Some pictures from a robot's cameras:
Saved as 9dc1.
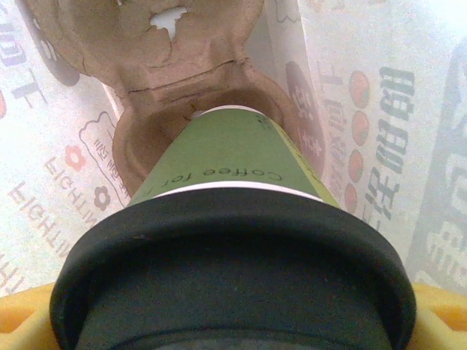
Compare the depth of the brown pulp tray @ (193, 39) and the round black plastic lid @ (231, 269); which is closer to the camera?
The round black plastic lid.

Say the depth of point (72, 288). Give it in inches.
2.4in.

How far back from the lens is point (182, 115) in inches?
6.6in.

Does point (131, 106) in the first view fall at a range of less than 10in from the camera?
Yes.

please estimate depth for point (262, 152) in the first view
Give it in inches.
3.5in.

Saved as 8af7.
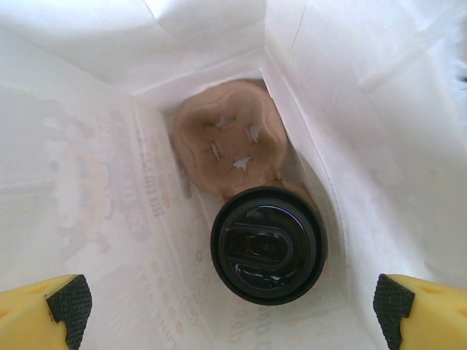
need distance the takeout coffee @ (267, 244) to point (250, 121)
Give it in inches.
5.3in.

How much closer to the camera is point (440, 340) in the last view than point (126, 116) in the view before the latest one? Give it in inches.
3.6in.

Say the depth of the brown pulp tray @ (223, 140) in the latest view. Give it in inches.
12.3in.

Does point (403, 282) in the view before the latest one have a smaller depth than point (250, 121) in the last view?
Yes.

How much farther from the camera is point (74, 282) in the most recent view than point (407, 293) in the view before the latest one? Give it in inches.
0.9in.

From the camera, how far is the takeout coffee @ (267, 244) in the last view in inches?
8.5in.

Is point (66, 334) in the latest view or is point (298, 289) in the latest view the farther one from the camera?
Point (298, 289) in the latest view.

